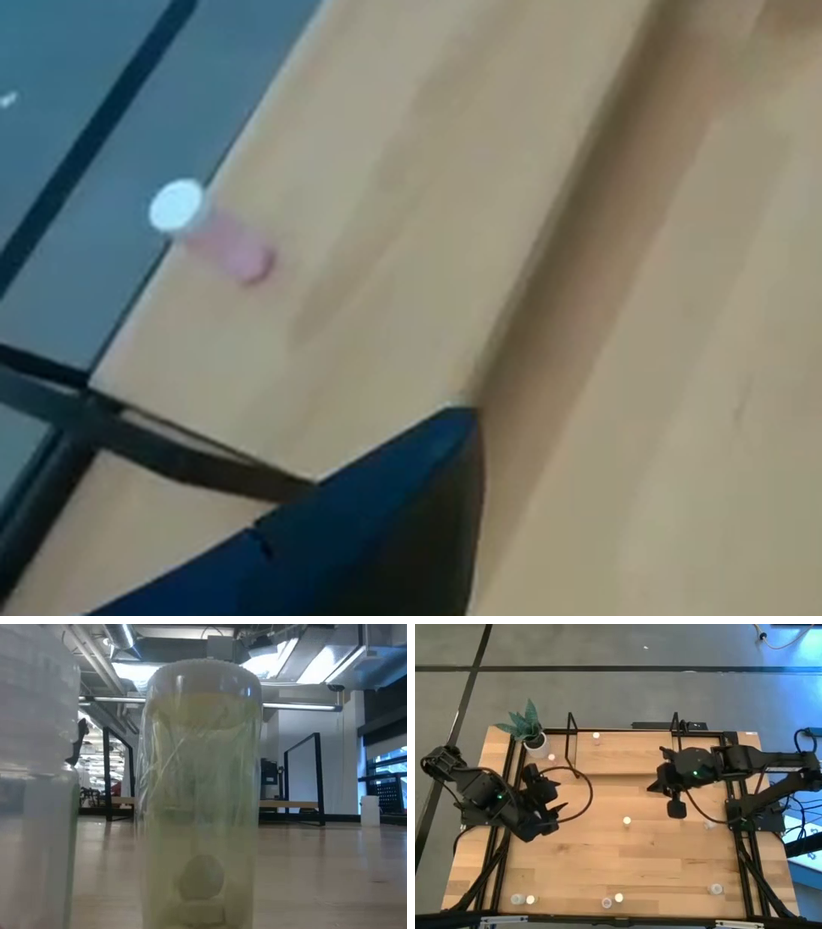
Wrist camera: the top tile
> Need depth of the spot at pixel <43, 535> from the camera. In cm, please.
Looks like 57.0 centimeters.
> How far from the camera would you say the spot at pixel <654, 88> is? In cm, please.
It's 52.0 centimeters away.
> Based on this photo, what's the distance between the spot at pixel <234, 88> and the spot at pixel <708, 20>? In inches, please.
It comes to 62.8 inches.
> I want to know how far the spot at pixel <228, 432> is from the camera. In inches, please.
That's 19.3 inches.
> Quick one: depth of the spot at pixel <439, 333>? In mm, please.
Close to 463 millimeters.
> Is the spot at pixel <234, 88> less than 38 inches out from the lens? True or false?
False
